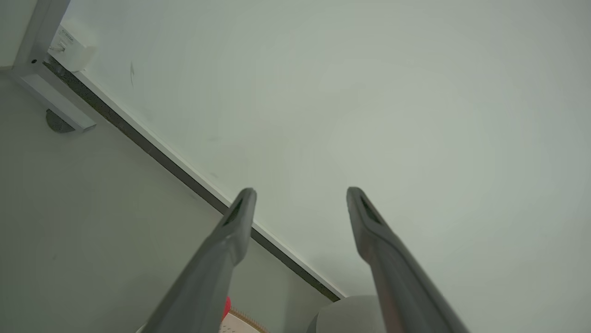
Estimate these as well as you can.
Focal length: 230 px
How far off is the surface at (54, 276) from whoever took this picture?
0.384 meters
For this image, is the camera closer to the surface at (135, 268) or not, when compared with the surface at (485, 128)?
Yes
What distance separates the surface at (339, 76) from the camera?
0.574 meters
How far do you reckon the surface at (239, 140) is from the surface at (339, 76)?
0.331 meters
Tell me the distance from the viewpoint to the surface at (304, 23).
0.523 meters
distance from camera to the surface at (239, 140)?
0.669 meters
